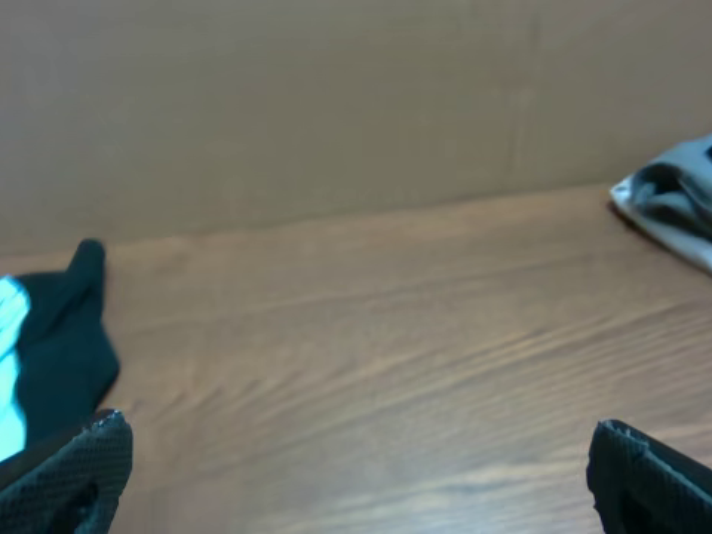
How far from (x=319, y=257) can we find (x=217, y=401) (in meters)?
0.214

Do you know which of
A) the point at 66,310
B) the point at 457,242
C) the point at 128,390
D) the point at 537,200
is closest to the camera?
the point at 128,390

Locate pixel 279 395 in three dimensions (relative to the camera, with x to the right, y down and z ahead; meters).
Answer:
(-0.062, 0.105, 0.395)

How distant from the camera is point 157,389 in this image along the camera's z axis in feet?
1.313

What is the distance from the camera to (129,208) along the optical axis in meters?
0.558

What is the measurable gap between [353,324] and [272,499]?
0.590ft

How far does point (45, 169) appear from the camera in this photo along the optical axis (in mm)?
513

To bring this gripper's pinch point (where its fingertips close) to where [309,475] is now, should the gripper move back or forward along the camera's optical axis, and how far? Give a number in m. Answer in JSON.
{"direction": "forward", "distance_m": 0.243}

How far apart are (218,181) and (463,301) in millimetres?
311

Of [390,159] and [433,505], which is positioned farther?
[390,159]

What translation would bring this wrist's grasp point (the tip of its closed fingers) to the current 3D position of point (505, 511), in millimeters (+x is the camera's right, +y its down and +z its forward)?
(99, 128, 221)

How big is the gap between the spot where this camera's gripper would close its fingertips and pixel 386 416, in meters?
0.296

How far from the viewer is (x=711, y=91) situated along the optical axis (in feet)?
2.169

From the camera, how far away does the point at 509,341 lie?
0.442m

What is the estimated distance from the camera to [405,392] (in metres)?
0.397

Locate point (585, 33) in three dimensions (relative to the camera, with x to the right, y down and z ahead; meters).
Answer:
(0.273, -0.278, 0.565)

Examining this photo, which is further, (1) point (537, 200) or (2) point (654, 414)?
(1) point (537, 200)

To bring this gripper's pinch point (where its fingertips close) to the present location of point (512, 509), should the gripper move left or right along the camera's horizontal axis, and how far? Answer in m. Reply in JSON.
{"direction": "right", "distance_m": 0.103}

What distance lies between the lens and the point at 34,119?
48.2 centimetres

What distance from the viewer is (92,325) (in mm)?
442

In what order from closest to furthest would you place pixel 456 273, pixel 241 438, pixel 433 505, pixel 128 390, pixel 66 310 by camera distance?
1. pixel 433 505
2. pixel 241 438
3. pixel 128 390
4. pixel 66 310
5. pixel 456 273

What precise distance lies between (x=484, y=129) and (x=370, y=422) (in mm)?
407

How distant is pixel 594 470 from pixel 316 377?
1.084ft

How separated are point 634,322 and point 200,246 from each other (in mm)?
473

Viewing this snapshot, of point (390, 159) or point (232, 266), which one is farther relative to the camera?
point (390, 159)

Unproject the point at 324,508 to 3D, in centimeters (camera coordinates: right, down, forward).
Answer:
(-2.1, 16.1, 31.9)

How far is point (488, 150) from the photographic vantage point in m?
0.629
